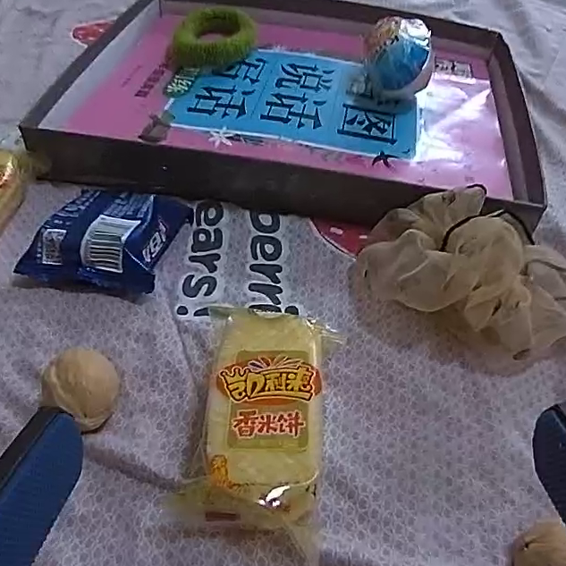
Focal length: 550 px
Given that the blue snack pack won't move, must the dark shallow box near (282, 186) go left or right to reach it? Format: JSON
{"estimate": "left"}
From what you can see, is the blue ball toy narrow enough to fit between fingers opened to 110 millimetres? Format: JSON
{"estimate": true}
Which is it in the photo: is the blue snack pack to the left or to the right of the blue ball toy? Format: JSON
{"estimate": "left"}
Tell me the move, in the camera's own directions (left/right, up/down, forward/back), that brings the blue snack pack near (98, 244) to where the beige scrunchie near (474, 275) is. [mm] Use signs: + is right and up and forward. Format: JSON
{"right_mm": 162, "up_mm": -13, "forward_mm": -24}
